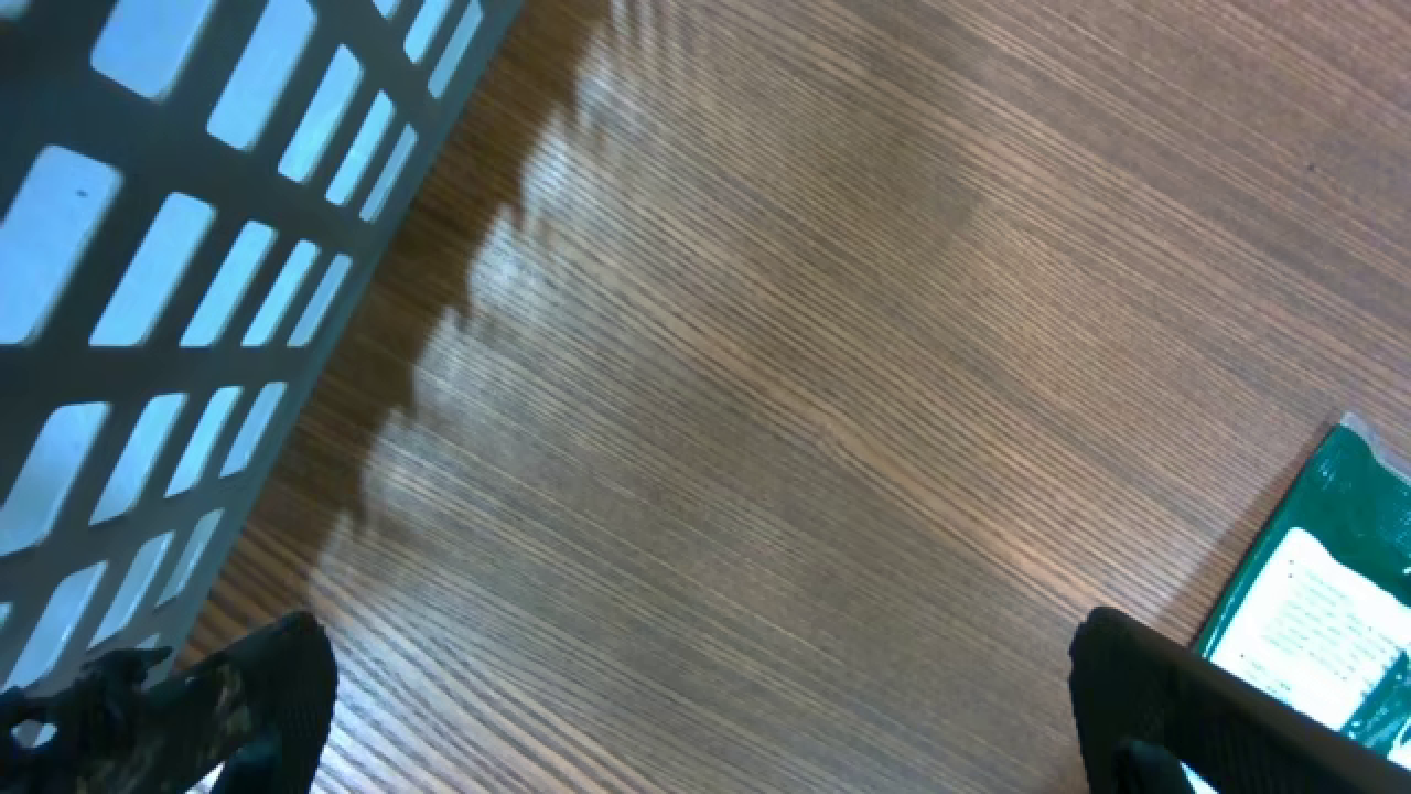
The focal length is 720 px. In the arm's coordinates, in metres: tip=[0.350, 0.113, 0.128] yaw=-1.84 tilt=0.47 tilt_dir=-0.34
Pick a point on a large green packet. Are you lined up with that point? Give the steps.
Large green packet: pixel (1306, 631)
Where the gripper would land: (689, 508)
Error right in the image ≈ 0.213 m
Error up in the image ≈ -0.043 m
Image right, in the arm's axes = (cos(yaw), sin(yaw)) = (cos(-1.84), sin(-1.84)) = (-0.266, -0.964)
Image up, in the arm's axes = (-sin(yaw), cos(yaw)) = (0.964, -0.266)
Move = error right × image right + error up × image up = 0.213 × (-0.266, -0.964) + (-0.043) × (0.964, -0.266) = (-0.098, -0.194) m
Goal = tip + move = (0.350, 0.113) + (-0.098, -0.194) = (0.252, -0.081) m
Distance to move = √((-0.098)² + (-0.194)²) = 0.217 m
Lined up (within 0.02 m)? 0.217 ≥ 0.02, so no
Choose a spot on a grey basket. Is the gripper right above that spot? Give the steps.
Grey basket: pixel (228, 124)
Where the gripper would land: (689, 508)
Error right in the image ≈ -0.087 m
Error up in the image ≈ 0.085 m
Image right, in the arm's axes = (cos(yaw), sin(yaw)) = (cos(-1.84), sin(-1.84)) = (-0.266, -0.964)
Image up, in the arm's axes = (-sin(yaw), cos(yaw)) = (0.964, -0.266)
Move = error right × image right + error up × image up = -0.087 × (-0.266, -0.964) + 0.085 × (0.964, -0.266) = (0.105, 0.061) m
Goal = tip + move = (0.350, 0.113) + (0.105, 0.061) = (0.455, 0.174) m
Distance to move = √(0.105² + 0.061²) = 0.121 m
Lined up (within 0.02 m)? 0.121 ≥ 0.02, so no
